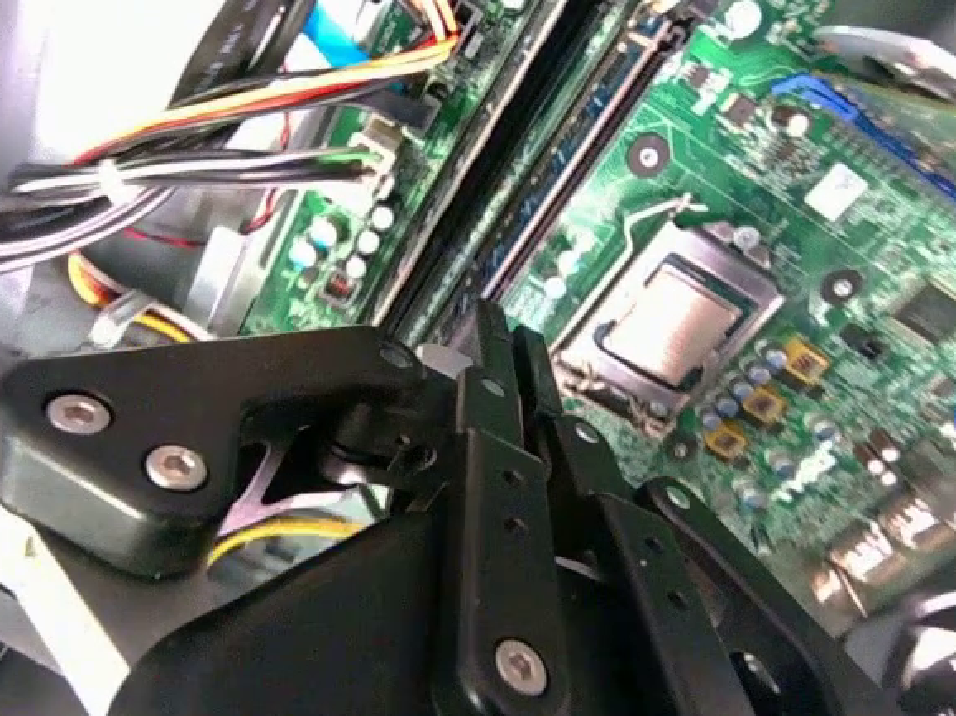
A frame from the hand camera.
Prompt: Grasp planning: width of the processor socket at [673, 313]?
[a] 138 mm [b] 294 mm [c] 65 mm [d] 625 mm
Response: [c]

Prompt: How far does the processor socket at [673, 313] lie from the point of view of this shot?
[a] 1598 mm [b] 803 mm [c] 202 mm [d] 403 mm
Response: [c]

